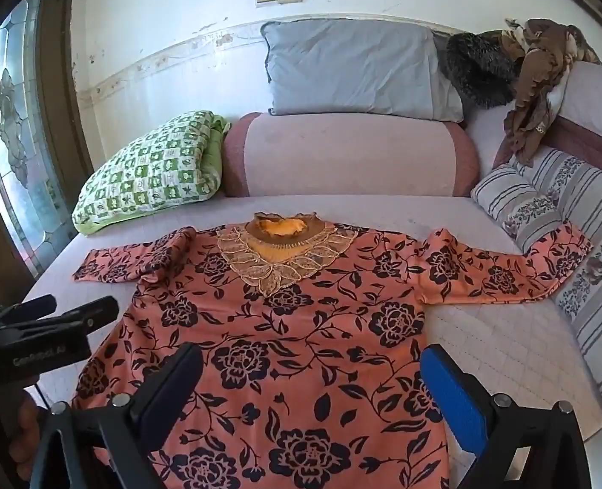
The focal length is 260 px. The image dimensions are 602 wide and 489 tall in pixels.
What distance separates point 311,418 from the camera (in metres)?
0.236

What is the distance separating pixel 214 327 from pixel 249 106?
0.890 metres

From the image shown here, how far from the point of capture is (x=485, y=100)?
0.654m

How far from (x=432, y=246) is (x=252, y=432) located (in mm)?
419

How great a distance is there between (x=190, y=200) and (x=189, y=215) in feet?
0.145

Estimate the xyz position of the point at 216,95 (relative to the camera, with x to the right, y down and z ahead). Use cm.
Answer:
(-34.7, -61.4, 91.3)

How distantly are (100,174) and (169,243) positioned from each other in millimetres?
458

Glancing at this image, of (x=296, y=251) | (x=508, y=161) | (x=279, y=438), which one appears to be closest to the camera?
(x=279, y=438)

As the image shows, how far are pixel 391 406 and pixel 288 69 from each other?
92.2cm

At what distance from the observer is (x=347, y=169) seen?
732 mm

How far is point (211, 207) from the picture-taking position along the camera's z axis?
2.409 feet

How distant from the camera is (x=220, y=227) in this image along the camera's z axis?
591 millimetres

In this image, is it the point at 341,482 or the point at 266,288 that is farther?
the point at 266,288

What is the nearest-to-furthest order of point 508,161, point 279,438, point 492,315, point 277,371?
point 279,438 < point 277,371 < point 492,315 < point 508,161

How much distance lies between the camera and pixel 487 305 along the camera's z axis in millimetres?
346

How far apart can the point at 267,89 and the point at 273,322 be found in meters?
0.892

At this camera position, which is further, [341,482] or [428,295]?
[428,295]

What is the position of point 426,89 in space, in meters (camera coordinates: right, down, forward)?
(0.405, -0.524, 0.684)

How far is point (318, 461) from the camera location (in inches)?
7.73

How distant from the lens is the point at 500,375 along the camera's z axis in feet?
0.800

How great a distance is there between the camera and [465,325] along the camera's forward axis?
32.5 centimetres

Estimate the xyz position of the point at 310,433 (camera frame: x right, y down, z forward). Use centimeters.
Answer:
(0.9, 19.6, 22.2)

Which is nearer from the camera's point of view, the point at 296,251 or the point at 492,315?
the point at 492,315
